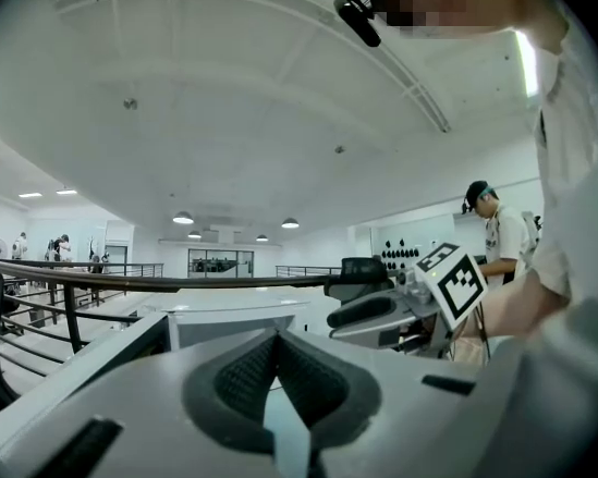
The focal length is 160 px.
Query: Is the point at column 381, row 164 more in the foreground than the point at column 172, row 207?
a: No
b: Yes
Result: b
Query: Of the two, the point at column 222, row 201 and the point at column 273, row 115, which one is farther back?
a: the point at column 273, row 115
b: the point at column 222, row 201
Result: b
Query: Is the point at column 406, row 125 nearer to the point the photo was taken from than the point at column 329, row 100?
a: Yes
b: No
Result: b
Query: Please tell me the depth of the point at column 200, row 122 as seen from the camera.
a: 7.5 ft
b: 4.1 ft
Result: a
